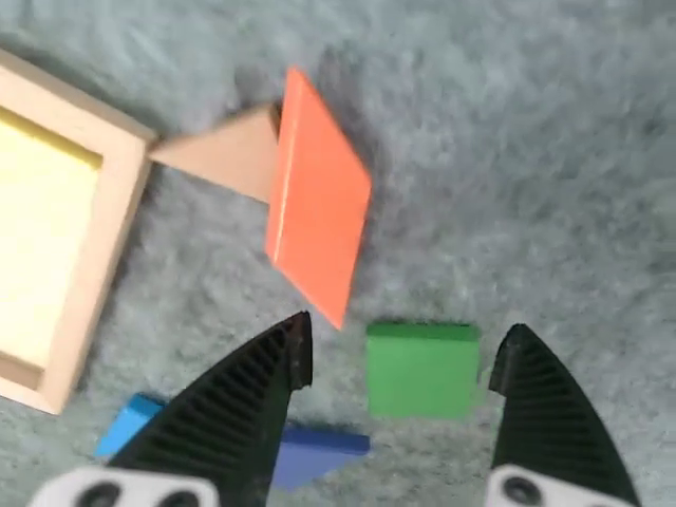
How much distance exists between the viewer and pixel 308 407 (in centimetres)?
18.5

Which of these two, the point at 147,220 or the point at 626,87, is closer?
the point at 626,87

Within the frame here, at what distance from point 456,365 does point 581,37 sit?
10.0 cm

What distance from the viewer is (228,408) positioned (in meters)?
0.093

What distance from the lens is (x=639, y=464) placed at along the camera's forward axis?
0.185 metres

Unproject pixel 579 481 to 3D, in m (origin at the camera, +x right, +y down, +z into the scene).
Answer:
(0.039, 0.037, 0.076)

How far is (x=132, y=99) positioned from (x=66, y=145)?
2.2 cm

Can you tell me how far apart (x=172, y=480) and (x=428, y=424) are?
131mm

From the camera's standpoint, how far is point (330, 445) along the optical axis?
186mm

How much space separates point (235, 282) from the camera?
158 millimetres

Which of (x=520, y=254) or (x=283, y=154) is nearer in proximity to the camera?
(x=283, y=154)

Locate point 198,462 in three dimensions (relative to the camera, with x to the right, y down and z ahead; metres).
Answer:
(-0.022, 0.036, 0.080)

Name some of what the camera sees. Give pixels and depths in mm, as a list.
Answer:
- orange parallelogram (317, 227): 124 mm
- wooden tray (116, 212): 137 mm

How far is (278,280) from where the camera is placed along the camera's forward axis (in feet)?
0.512

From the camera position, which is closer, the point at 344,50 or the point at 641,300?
the point at 344,50

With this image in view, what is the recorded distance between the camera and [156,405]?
0.187 metres

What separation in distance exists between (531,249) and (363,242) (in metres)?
0.050

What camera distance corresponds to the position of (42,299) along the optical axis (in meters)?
0.164
